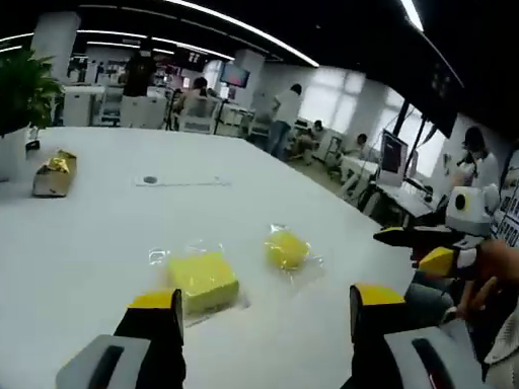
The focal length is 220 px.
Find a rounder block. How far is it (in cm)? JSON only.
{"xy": [287, 246], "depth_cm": 39.0}
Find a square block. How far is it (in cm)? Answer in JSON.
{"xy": [201, 281], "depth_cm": 25.2}
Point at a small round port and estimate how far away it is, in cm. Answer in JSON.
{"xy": [148, 179], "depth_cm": 51.6}
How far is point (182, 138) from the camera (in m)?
0.969
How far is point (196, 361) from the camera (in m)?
0.179
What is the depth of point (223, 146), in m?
1.042
